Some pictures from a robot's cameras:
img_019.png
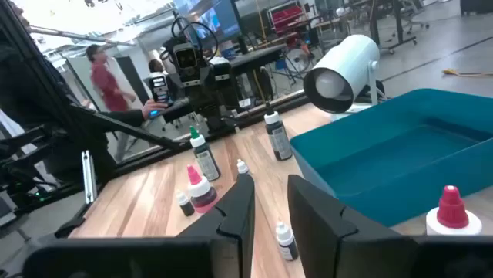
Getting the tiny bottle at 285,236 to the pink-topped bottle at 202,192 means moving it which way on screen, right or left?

left

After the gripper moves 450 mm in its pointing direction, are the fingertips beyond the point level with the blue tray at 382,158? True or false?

true

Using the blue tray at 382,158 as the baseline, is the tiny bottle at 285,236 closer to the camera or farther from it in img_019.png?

closer

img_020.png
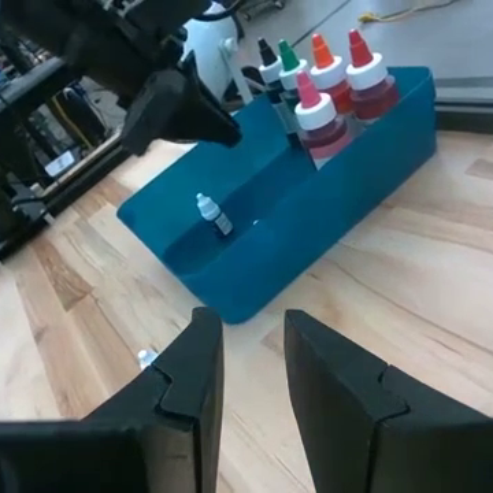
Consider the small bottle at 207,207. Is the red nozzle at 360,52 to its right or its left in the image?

right

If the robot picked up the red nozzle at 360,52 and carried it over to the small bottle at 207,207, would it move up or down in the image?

down

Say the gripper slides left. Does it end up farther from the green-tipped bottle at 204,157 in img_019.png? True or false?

false

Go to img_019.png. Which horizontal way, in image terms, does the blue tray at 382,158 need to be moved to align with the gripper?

left

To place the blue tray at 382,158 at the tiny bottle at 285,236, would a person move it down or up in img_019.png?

down

